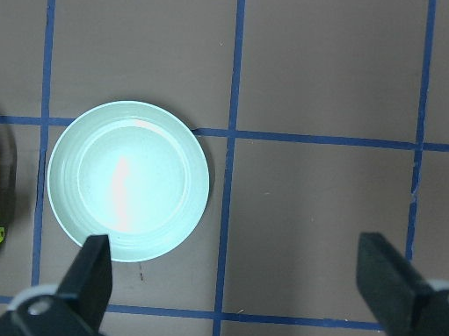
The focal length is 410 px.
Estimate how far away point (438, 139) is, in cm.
52.5
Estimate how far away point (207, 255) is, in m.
0.532
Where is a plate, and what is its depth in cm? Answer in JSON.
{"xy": [127, 177], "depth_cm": 52.3}
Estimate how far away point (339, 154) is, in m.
0.526
